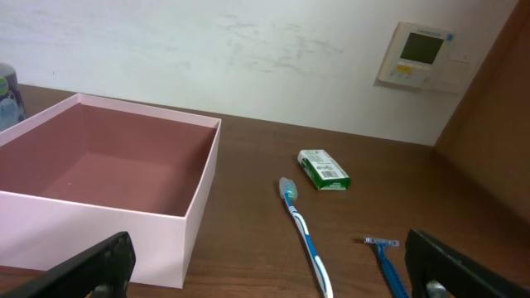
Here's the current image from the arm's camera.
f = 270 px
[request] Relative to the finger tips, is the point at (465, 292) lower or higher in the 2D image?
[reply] Lower.
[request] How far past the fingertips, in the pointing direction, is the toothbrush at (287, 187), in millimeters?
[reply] 265 millimeters.
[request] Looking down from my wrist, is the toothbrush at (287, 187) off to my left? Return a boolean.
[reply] False
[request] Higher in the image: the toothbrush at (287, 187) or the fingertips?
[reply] The toothbrush at (287, 187).
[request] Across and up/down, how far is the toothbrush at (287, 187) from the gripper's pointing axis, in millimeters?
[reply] Right by 35 millimeters / down by 146 millimeters.
